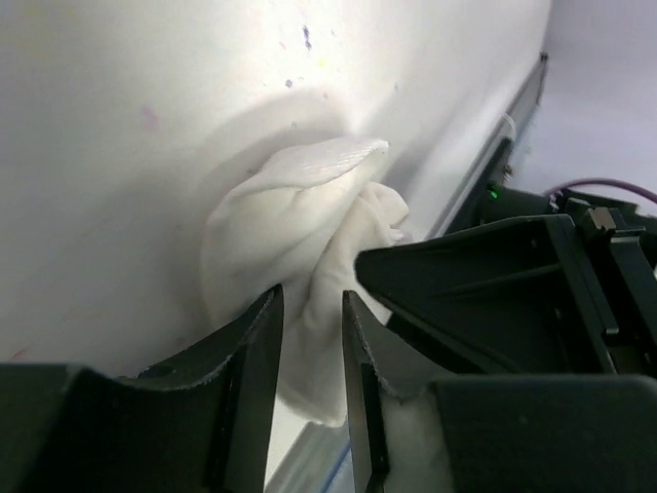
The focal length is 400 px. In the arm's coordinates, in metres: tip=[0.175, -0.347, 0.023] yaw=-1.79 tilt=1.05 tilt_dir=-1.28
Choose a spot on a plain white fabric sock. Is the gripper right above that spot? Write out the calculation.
Plain white fabric sock: at (293, 228)
Spot straight below the gripper: (288, 288)
Gap right in the image ≈ -0.001 m
Gap up in the image ≈ 0.026 m
Image right, in the arm's axes = (cos(yaw), sin(yaw)) = (cos(-1.79), sin(-1.79)) = (-0.217, -0.976)
Image up, in the arm's axes = (-sin(yaw), cos(yaw)) = (0.976, -0.217)
Move = gap right × image right + gap up × image up = -0.001 × (-0.217, -0.976) + 0.026 × (0.976, -0.217) = (0.026, -0.005) m
Goal = tip + move = (0.175, -0.347) + (0.026, -0.005) = (0.201, -0.352) m
Distance to move = √(0.026² + (-0.005)²) = 0.026 m
Lined up (within 0.02 m)? 0.026 ≥ 0.02, so no
